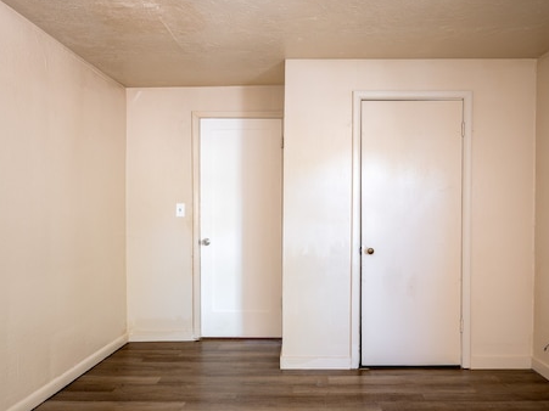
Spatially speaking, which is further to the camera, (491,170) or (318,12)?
(491,170)

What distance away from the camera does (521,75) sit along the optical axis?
298cm

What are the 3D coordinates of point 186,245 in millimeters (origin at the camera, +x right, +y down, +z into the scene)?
(-821, 378, 3755)

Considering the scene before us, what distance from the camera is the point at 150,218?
3768 millimetres

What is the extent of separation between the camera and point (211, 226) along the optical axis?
3796mm

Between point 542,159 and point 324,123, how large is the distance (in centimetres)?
162

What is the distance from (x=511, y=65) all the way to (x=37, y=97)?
3324mm

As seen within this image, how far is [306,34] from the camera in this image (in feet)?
8.63

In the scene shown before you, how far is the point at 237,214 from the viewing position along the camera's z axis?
3775 mm

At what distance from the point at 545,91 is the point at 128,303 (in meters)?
3.89

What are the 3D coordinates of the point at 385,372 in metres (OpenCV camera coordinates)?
(0.84, 1.26, 2.89)

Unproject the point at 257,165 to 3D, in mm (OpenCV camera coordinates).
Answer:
(-155, -368, 3766)

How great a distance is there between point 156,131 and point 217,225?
1044mm

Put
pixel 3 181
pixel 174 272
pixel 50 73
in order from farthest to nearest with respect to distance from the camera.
pixel 174 272, pixel 50 73, pixel 3 181

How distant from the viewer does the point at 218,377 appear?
285 centimetres

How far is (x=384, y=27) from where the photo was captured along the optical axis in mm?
2506

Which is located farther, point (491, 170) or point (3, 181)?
point (491, 170)

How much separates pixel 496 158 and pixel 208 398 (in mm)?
2692

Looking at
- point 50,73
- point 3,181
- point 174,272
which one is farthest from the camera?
point 174,272

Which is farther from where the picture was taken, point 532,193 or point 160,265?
point 160,265

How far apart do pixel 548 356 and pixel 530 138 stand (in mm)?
1615

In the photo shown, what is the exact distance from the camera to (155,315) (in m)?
3.73

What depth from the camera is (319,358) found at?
2997mm
